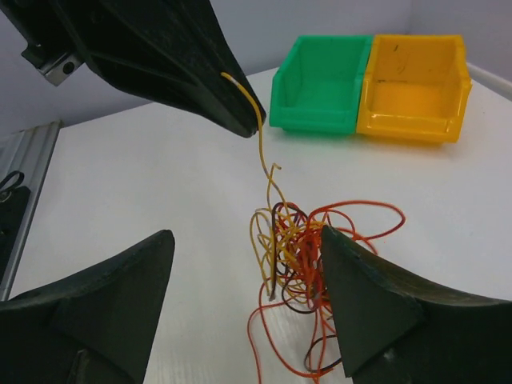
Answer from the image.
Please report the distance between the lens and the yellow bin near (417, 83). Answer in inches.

20

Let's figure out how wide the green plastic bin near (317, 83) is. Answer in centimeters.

12

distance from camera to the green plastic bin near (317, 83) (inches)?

22

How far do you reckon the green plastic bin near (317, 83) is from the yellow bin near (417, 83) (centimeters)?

16

